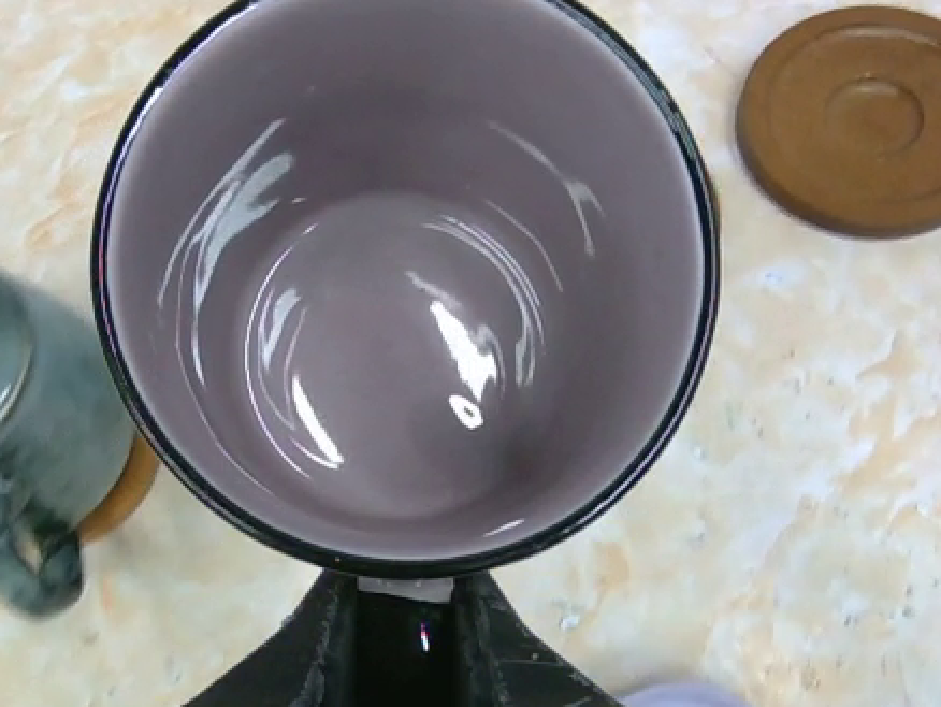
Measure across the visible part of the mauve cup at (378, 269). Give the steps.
Physical size: about 8.6 cm
Opposite edges: (93, 269), (716, 269)
Size in the image = 716 - 93 = 623 px
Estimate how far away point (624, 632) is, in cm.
31.1
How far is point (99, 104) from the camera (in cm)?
41.0
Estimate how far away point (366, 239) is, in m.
0.152
